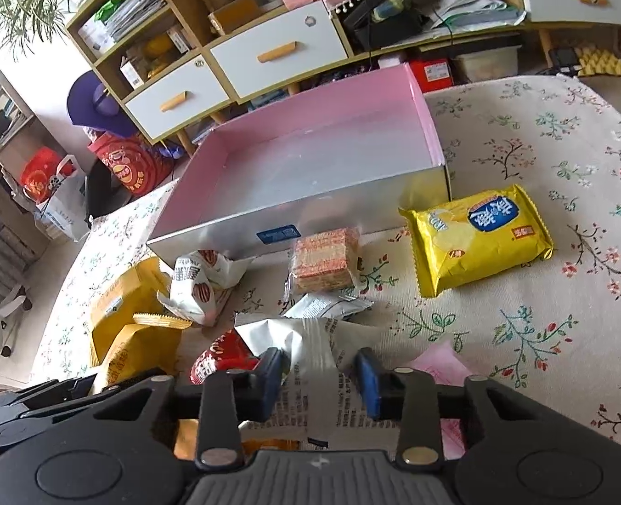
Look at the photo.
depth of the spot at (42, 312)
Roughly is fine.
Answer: Roughly 50 in.
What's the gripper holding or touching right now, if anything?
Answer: It has a white packet with printed text between its jaws.
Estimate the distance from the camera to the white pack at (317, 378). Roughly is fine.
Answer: Roughly 5 in.
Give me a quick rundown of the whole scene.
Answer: A table with a floral-print cloth holds an open box with a pink interior and several wrapped packets, including yellow, white and red ones. A black gripper reaches in from the bottom of the view. Behind the table are wooden shelving with white drawers and assorted household clutter.
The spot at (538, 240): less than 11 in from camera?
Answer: Yes.
